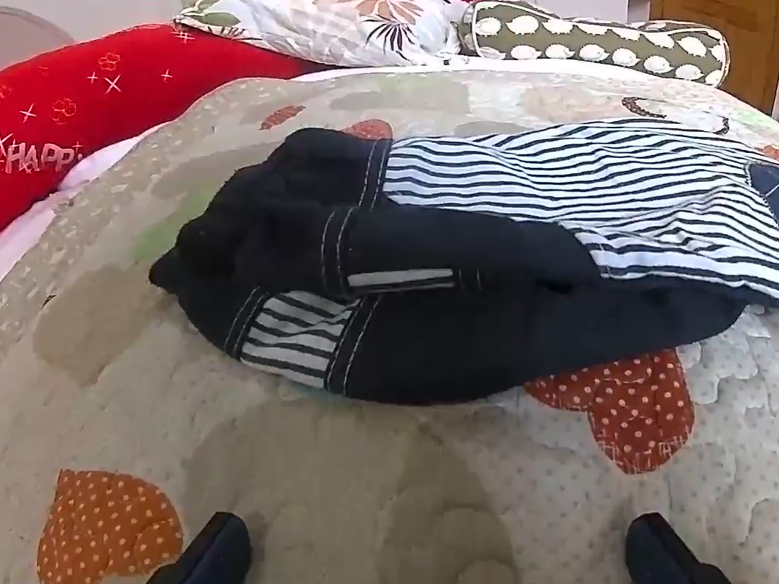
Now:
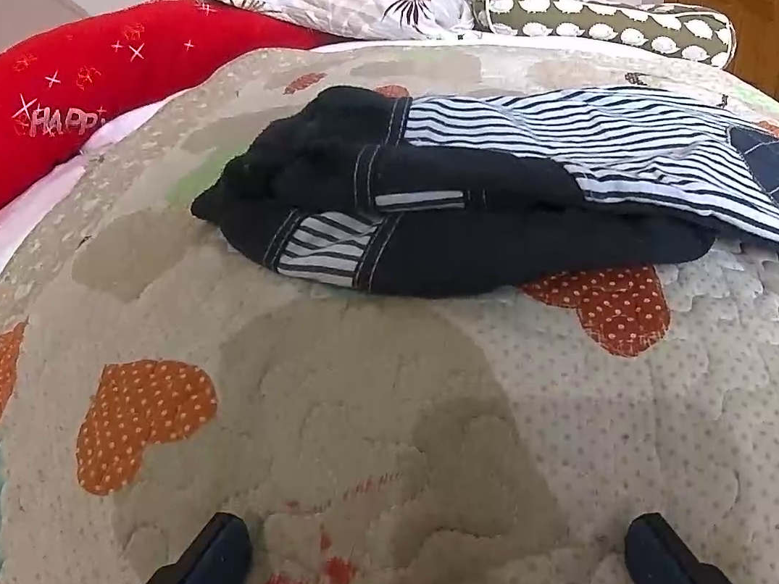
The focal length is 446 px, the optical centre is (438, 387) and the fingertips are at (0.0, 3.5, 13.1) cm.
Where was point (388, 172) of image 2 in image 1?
[361, 246]
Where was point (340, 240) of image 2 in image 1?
[309, 327]
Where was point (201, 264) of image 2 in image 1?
[160, 346]
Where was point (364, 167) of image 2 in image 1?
[333, 238]
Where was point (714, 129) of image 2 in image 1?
[733, 168]
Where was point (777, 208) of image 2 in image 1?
out of view
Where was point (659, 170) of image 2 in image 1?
[683, 231]
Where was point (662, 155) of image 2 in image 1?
[683, 208]
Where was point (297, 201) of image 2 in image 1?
[259, 278]
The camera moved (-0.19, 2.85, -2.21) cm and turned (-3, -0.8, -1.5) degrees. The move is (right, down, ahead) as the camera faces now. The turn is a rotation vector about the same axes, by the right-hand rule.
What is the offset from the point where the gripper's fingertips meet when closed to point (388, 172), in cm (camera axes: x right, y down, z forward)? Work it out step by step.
Match in image 1: (361, 246)
Lens distortion: too large to triangulate
Estimated depth: about 14.8 cm
Right of the camera: about -1.8 cm
Down from the camera: about -7.8 cm
From the fingertips = (right, down, depth) - fingertips = (-1.8, -7.8, 14.8) - (0.0, 3.5, 13.1) = (-1.8, -11.3, 1.7) cm
Would the fingertips close on that exact spot? no
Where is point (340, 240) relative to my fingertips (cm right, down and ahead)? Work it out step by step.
Match in image 1: (309, 327)
Lens distortion: too large to triangulate
Estimated depth: about 15.8 cm
Right of the camera: about -3.7 cm
Down from the camera: about -5.5 cm
From the fingertips = (right, down, depth) - fingertips = (-3.7, -5.5, 15.8) - (0.0, 3.5, 13.1) = (-3.7, -9.0, 2.7) cm
Would the fingertips close on that exact spot? no
